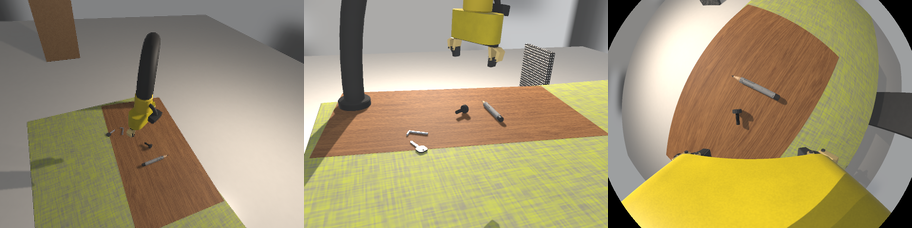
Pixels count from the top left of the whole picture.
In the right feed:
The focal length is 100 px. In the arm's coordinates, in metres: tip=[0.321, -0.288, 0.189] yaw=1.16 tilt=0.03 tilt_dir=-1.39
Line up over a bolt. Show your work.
Bolt: pixel (736, 112)
Where the gripper would land: (757, 123)
Offset right in the picture ≈ -0.048 m
Offset up in the picture ≈ 0.033 m
Picture right, in the arm's axes = (cos(yaw), sin(yaw)) = (cos(1.16), sin(1.16)) = (0.399, 0.917)
Picture up, in the arm's axes = (-sin(yaw), cos(yaw)) = (-0.917, 0.399)
Move = offset right * picture right + offset up * picture up = -0.048 * (0.399, 0.917) + 0.033 * (-0.917, 0.399) = (-0.049, -0.031) m
New position = tip + move = (0.321, -0.288) + (-0.049, -0.031) = (0.272, -0.319) m
Distance to move = sqrt((-0.049)^2 + (-0.031)^2) = 0.058 m
Lined up to begin with (within 0.02 m)? 0.058 >= 0.02, so no
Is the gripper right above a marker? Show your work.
Marker: pixel (757, 87)
Where the gripper would land: (757, 123)
Offset right in the picture ≈ 0.002 m
Offset up in the picture ≈ 0.093 m
Picture right, in the arm's axes = (cos(yaw), sin(yaw)) = (cos(1.16), sin(1.16)) = (0.399, 0.917)
Picture up, in the arm's axes = (-sin(yaw), cos(yaw)) = (-0.917, 0.399)
Move = offset right * picture right + offset up * picture up = 0.002 * (0.399, 0.917) + 0.093 * (-0.917, 0.399) = (-0.084, 0.039) m
New position = tip + move = (0.321, -0.288) + (-0.084, 0.039) = (0.237, -0.249) m
Distance to move = sqrt((-0.084)^2 + 0.039^2) = 0.093 m
Lined up (within 0.02 m)? 0.093 >= 0.02, so no
